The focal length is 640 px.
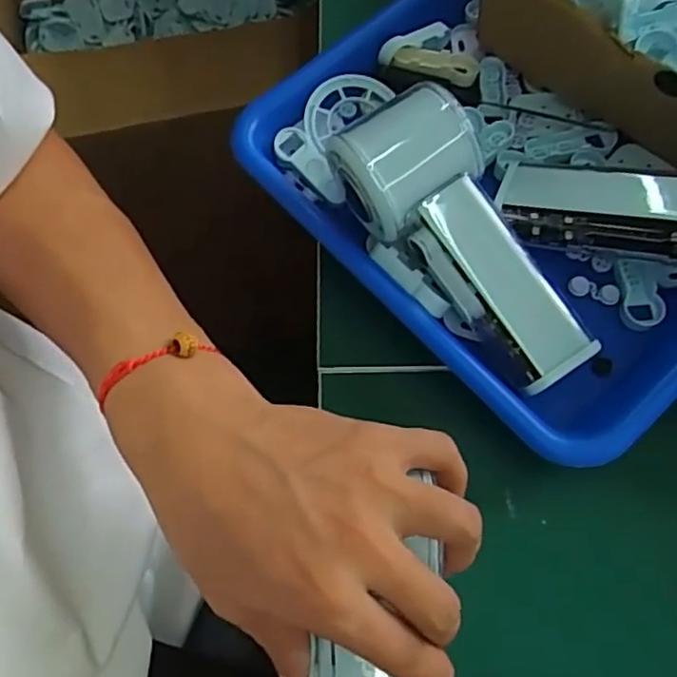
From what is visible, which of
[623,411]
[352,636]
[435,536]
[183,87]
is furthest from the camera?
[183,87]

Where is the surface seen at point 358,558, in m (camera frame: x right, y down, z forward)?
(0.007, 0.071, 0.207)

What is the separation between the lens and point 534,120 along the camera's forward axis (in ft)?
1.146

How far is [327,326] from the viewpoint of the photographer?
354mm

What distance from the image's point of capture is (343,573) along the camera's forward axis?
20.4 cm

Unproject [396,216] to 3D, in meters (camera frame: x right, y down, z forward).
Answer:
(0.027, -0.057, 0.300)

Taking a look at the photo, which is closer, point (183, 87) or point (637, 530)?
point (637, 530)

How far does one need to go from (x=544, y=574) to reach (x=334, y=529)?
18.0 centimetres

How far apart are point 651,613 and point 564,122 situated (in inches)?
10.22

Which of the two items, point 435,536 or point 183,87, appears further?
point 183,87

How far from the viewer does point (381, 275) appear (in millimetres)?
309

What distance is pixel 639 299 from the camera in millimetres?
313

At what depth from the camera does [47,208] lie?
10.25 inches

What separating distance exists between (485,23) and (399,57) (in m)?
0.052

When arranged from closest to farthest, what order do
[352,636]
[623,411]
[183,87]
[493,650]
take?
[352,636] → [623,411] → [493,650] → [183,87]

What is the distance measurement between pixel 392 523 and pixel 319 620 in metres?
0.039

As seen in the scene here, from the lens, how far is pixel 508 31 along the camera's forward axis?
0.346 m

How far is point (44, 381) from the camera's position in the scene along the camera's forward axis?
0.323m

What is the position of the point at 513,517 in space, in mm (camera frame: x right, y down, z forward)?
(93, 95, 339)

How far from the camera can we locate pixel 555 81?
350 mm

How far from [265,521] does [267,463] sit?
20 mm

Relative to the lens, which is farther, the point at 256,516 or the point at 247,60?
the point at 247,60

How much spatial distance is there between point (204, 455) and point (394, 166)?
0.157 metres
